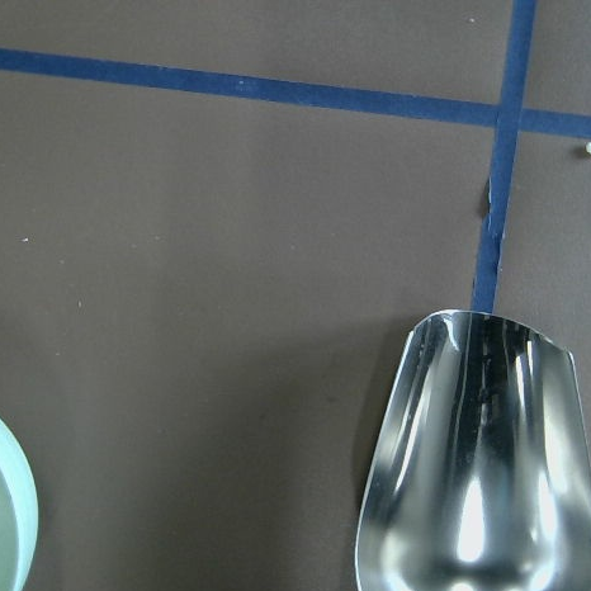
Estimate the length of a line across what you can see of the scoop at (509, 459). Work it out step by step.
Actual size ≈ 9.6 cm
Endpoints: (373, 459), (587, 459)
Apparent size = 587 − 373 = 214 px
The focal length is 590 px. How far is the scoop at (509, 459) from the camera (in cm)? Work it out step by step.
Depth = focal length × actual size / apparent size = 590 × 9.6 / 214 = 26.5 cm
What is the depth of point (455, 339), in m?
0.257
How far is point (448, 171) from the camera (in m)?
0.267
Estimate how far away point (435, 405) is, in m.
0.252
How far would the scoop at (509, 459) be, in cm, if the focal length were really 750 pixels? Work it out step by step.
Depth = focal length × actual size / apparent size = 750 × 9.6 / 214 = 33.6 cm
